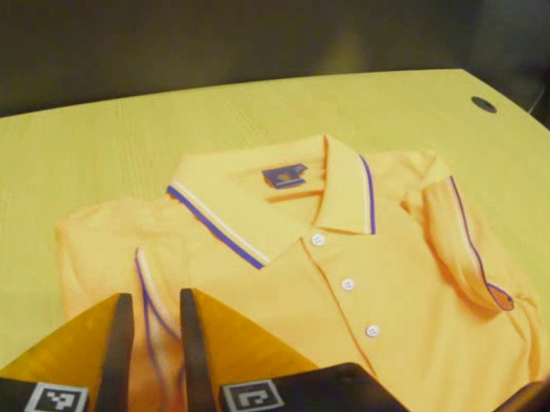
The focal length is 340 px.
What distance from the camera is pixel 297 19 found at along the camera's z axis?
0.360 m

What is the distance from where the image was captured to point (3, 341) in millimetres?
136

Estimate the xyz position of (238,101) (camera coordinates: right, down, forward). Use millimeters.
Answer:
(-37, -133, 360)

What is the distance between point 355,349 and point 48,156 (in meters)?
0.306

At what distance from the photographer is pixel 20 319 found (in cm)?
15.0

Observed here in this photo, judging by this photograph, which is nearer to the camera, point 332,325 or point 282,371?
point 282,371

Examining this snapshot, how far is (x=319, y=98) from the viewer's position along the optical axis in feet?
1.298

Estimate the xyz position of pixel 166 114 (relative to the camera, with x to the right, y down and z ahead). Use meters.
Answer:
(-0.111, -0.109, 0.323)

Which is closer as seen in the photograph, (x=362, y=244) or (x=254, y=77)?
(x=362, y=244)

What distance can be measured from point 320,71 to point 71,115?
0.342 m

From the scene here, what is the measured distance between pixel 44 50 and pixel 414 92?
51.5 centimetres

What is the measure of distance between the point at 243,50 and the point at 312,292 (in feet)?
1.048

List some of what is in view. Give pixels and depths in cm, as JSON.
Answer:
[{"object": "orange polo shirt", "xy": [362, 268], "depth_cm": 22.9}]

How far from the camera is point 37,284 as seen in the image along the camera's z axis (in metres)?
0.170

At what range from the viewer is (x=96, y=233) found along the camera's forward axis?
20.1 centimetres

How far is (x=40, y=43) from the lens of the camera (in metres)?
0.247

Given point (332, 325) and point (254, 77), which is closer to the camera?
point (332, 325)

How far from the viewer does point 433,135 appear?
0.384 meters
